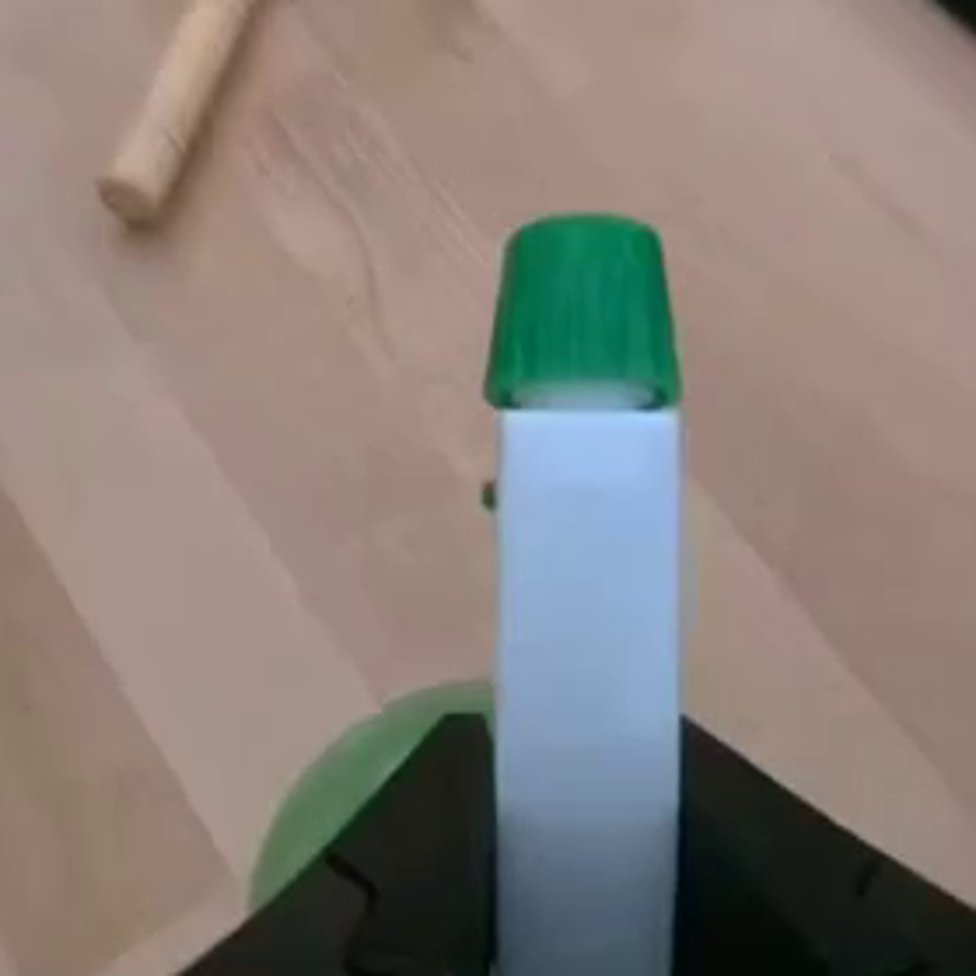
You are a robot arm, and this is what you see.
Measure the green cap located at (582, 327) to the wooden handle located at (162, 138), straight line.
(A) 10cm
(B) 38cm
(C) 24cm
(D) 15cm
C
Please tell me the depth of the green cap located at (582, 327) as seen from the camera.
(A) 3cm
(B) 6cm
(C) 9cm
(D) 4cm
C
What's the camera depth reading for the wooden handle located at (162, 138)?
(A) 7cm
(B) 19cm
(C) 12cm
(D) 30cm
D
